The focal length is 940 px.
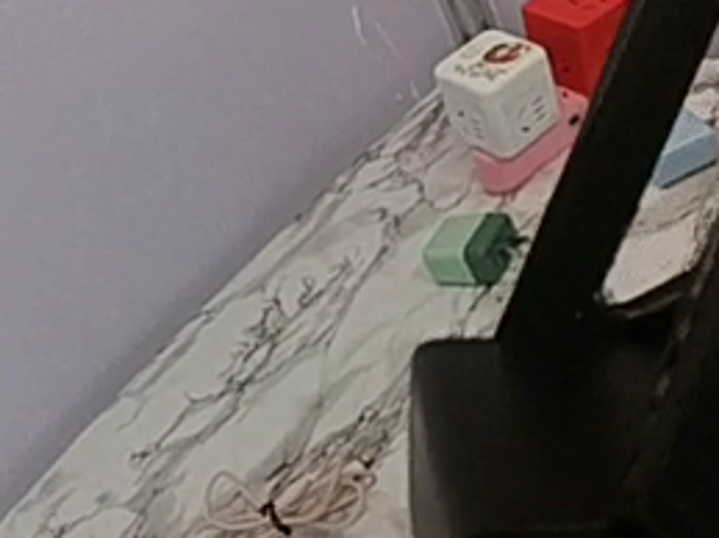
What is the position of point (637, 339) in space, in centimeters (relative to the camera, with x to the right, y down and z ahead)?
(3.4, 0.8, 11.0)

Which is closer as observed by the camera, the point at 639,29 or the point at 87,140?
the point at 639,29

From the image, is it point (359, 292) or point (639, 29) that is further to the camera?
point (359, 292)

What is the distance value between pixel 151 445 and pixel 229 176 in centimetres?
22.5

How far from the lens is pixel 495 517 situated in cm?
6.9

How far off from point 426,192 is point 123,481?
0.29 m

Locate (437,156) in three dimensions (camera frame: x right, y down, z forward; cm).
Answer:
(5.8, -8.5, 70.6)

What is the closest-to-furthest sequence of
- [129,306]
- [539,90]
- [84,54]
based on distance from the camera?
[539,90]
[84,54]
[129,306]

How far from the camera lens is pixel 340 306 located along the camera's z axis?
0.60 metres

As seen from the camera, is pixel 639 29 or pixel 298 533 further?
pixel 298 533

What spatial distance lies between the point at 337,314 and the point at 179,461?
13.6 centimetres

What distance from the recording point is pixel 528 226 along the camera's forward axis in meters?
0.58

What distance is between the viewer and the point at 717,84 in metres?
0.62

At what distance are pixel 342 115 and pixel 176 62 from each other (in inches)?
6.28

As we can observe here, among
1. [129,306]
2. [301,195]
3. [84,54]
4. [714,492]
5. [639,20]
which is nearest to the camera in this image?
[714,492]

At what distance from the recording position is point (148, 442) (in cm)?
58.2

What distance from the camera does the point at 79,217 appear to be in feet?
2.07

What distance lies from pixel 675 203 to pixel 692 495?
502mm

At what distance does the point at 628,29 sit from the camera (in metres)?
0.11

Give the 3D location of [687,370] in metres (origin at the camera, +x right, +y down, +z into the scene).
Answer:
(0.023, 0.007, 0.062)

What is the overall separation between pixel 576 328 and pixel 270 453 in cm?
42.5

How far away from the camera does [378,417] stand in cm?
50.0

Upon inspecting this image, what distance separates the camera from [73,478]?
59.0 centimetres
